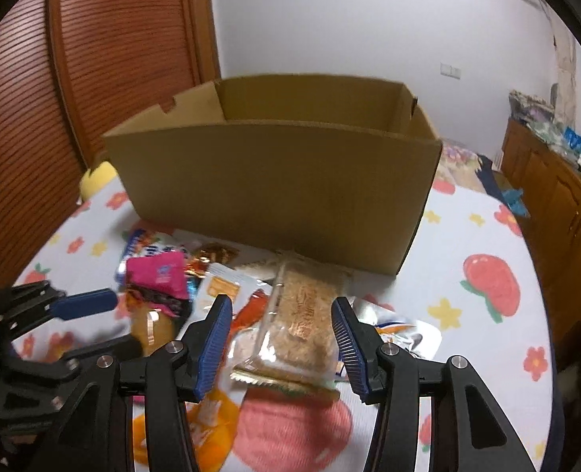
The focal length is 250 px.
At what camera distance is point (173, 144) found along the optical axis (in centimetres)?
16.1

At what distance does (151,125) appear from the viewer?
253mm

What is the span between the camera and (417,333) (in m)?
0.14

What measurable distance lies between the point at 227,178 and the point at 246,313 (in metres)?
0.10

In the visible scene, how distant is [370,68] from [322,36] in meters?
0.41

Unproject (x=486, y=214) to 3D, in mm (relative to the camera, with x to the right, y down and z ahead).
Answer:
(241, -27, 229)

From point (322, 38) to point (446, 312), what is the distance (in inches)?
74.03

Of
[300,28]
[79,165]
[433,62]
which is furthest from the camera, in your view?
[300,28]

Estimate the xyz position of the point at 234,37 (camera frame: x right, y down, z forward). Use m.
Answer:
(-0.436, -1.622, 1.468)

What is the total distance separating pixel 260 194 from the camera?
0.17 metres

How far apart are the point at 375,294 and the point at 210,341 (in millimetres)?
133

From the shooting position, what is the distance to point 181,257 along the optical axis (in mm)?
159

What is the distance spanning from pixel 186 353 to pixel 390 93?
0.34 metres

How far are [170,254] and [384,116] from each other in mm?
301

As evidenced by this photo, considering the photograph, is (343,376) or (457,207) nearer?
(343,376)

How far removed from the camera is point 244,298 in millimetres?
164

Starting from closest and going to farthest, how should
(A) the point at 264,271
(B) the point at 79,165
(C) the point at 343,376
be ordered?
(C) the point at 343,376
(A) the point at 264,271
(B) the point at 79,165

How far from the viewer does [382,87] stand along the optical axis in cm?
25.9

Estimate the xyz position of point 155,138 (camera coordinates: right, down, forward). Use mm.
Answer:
(-106, -78, 161)

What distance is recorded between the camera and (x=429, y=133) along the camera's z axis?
0.12 meters

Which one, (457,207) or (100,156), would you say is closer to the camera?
(457,207)

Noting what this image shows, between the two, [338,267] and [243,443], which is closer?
[243,443]

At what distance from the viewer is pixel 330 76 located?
274 mm
